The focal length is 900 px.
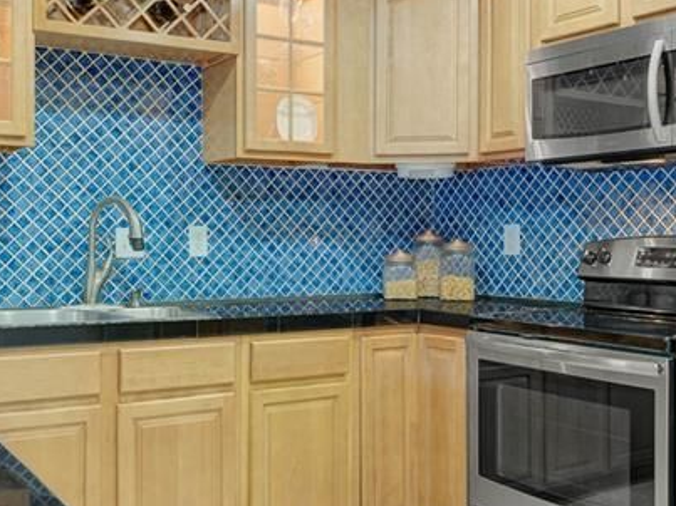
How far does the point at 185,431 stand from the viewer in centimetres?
293

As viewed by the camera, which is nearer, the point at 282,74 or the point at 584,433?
the point at 584,433

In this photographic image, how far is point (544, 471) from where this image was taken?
114 inches

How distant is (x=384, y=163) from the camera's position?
3.68 metres

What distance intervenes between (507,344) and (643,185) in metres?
0.88

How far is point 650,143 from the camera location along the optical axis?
2.89 metres

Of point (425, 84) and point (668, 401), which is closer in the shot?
point (668, 401)

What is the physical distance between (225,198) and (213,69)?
52 centimetres

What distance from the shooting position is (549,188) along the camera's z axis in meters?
3.73

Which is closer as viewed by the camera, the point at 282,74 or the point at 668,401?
the point at 668,401

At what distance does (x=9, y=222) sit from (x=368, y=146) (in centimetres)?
141

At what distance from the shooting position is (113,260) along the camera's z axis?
3.35 meters

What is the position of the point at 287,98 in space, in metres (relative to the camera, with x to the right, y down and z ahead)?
(-0.20, -0.60, 3.49)

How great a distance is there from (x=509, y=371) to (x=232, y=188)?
1369mm

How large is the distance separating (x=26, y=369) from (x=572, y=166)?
2.14 meters

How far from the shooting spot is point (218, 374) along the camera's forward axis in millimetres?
2975

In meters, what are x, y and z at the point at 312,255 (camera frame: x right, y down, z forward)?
(-0.11, 0.01, 3.91)

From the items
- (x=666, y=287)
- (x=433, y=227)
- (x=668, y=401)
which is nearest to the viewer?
(x=668, y=401)

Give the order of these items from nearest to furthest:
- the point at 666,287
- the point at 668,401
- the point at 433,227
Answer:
1. the point at 668,401
2. the point at 666,287
3. the point at 433,227

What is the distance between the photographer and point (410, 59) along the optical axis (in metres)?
3.63

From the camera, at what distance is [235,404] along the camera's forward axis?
3019 millimetres

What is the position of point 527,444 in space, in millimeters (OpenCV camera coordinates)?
(602, 613, 2945)

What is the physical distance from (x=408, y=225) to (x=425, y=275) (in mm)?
363
